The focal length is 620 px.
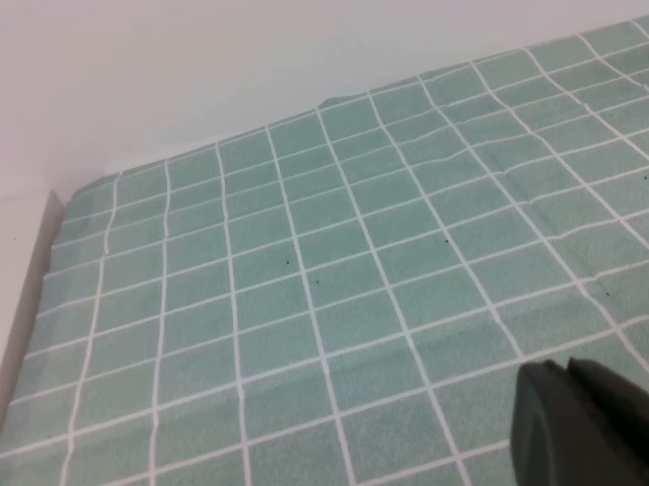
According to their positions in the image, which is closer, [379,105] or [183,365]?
[183,365]

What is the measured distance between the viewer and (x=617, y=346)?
30.4 cm

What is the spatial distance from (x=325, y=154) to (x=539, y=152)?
0.175m

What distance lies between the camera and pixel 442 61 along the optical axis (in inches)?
23.24

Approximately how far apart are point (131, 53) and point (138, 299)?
0.750 ft

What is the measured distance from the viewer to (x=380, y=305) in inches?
14.53

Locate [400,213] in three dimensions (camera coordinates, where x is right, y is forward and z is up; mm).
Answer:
(52, 437, 26)

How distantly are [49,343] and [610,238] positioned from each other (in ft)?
1.215

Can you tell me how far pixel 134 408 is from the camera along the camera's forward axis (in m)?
0.360

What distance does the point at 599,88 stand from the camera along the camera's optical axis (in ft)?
1.682

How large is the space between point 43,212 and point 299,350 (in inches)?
13.24

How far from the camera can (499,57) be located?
23.29 inches

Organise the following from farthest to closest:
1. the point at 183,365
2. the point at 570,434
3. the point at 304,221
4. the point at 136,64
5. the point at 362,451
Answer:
1. the point at 136,64
2. the point at 304,221
3. the point at 183,365
4. the point at 362,451
5. the point at 570,434

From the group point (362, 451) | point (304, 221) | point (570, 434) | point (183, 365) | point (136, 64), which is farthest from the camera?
point (136, 64)

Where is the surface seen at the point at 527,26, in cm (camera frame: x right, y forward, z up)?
(18.9, 58.3, 21.0)

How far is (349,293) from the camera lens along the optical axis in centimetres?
38.5

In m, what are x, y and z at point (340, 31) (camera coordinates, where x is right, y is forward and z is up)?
(0.013, 0.555, 0.196)

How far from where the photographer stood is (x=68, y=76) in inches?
21.23

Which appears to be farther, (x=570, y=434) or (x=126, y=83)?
(x=126, y=83)

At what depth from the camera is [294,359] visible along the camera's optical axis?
13.93 inches

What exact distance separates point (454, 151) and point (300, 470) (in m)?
0.284

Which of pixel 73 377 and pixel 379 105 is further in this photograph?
pixel 379 105

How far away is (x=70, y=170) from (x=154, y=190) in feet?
0.327
